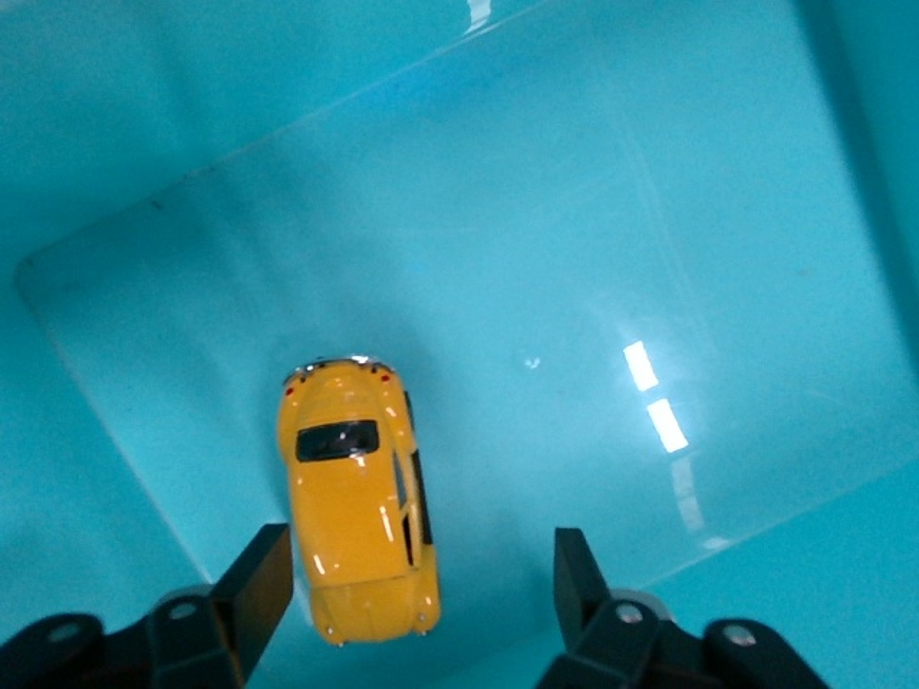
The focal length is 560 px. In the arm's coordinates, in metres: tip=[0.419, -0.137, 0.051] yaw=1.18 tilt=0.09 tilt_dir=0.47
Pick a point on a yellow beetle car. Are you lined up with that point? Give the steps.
Yellow beetle car: at (355, 503)
Where the gripper would land: (425, 509)
Gap right in the image ≈ -0.022 m
Gap up in the image ≈ 0.009 m
Image right, in the arm's axes = (cos(yaw), sin(yaw)) = (cos(1.18), sin(1.18)) = (0.381, 0.925)
Image up, in the arm's axes = (-sin(yaw), cos(yaw)) = (-0.925, 0.381)
Move = gap right · image right + gap up · image up = -0.022 · (0.381, 0.925) + 0.009 · (-0.925, 0.381) = (-0.017, -0.017) m
New position = tip + move = (0.419, -0.137) + (-0.017, -0.017) = (0.402, -0.154) m
Distance to move = √((-0.017)² + (-0.017)²) = 0.024 m
Lined up (within 0.02 m)? 0.024 ≥ 0.02, so no
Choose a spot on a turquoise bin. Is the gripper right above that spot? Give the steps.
Turquoise bin: at (131, 86)
Where the gripper would land: (425, 509)
Gap right in the image ≈ -0.066 m
Gap up in the image ≈ 0.126 m
Image right, in the arm's axes = (cos(yaw), sin(yaw)) = (cos(1.18), sin(1.18)) = (0.381, 0.925)
Image up, in the arm's axes = (-sin(yaw), cos(yaw)) = (-0.925, 0.381)
Move = gap right · image right + gap up · image up = -0.066 · (0.381, 0.925) + 0.126 · (-0.925, 0.381) = (-0.142, -0.013) m
New position = tip + move = (0.419, -0.137) + (-0.142, -0.013) = (0.277, -0.150) m
Distance to move = √((-0.142)² + (-0.013)²) = 0.143 m
Lined up (within 0.02 m)? 0.143 ≥ 0.02, so no
